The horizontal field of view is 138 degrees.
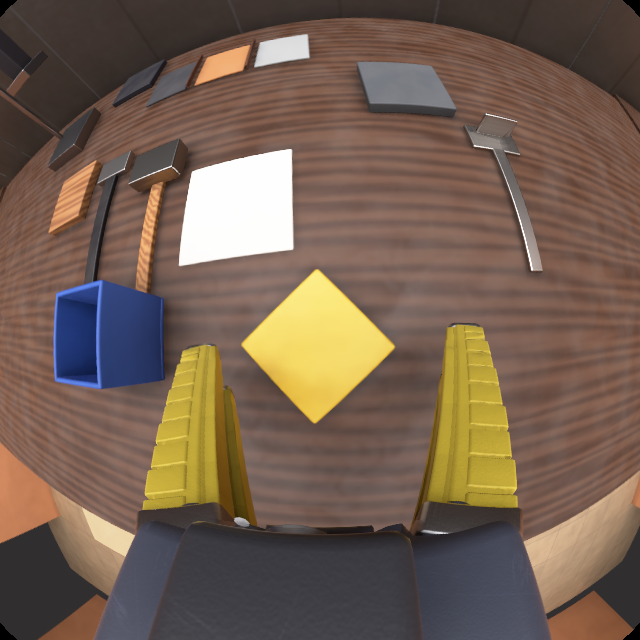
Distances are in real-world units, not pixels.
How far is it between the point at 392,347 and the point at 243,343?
102mm

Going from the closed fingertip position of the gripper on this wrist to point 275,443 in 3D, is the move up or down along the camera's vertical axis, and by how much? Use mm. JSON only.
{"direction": "down", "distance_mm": 64}

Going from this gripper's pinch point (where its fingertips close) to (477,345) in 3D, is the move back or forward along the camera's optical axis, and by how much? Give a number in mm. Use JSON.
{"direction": "back", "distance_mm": 41}

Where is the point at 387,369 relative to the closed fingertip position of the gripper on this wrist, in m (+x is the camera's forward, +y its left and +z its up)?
(0.032, -0.040, -0.008)

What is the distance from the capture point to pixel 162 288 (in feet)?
0.659

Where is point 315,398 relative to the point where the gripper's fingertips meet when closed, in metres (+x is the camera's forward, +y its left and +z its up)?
(0.027, 0.010, -0.026)

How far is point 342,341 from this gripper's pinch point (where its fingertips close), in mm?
33

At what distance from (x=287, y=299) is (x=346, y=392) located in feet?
0.243

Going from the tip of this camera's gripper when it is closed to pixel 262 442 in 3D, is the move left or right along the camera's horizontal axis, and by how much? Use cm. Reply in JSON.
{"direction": "left", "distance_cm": 4.9}

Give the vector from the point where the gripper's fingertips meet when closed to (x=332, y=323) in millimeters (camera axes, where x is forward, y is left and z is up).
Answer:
(31, -2, 24)

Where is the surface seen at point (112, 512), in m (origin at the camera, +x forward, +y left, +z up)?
(0.186, 0.246, -0.228)

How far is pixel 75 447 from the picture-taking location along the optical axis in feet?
0.651

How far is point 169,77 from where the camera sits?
242mm

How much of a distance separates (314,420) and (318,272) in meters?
0.100

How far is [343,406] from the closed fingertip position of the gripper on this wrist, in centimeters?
4.7

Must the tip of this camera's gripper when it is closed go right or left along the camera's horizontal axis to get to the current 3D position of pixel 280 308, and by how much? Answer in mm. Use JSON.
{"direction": "left", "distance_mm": 34}

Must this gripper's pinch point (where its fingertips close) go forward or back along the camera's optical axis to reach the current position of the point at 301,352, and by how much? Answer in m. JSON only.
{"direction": "forward", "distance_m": 0.031}

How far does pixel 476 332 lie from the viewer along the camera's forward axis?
0.114 meters

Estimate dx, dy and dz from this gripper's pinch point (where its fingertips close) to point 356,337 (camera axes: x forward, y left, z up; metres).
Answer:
(0.028, -0.017, 0.015)

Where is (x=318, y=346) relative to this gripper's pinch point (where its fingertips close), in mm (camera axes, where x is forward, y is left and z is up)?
(30, 8, 9)
